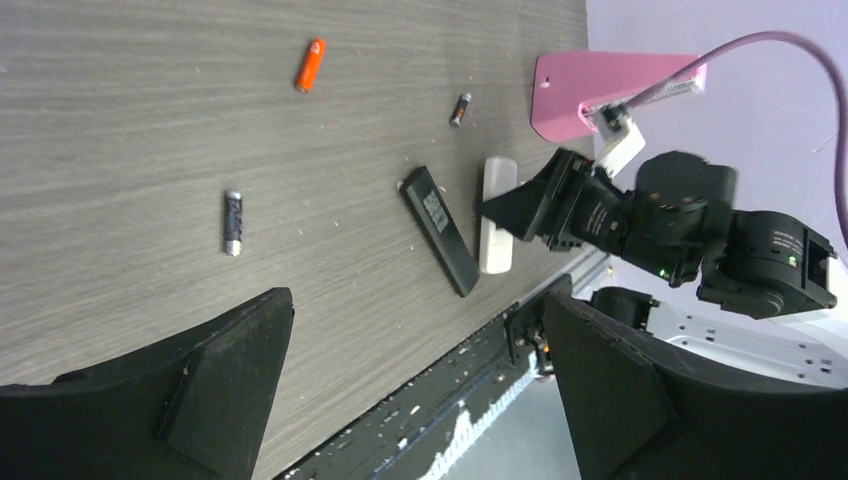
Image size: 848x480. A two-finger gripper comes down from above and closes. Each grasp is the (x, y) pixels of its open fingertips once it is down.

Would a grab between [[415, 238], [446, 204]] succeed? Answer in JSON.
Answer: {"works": true}

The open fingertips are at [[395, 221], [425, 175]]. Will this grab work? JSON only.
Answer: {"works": false, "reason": "off_balance"}

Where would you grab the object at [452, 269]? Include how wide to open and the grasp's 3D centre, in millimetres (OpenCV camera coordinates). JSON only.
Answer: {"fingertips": [[419, 256], [464, 232]], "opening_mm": 79, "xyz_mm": [21, 2, 458]}

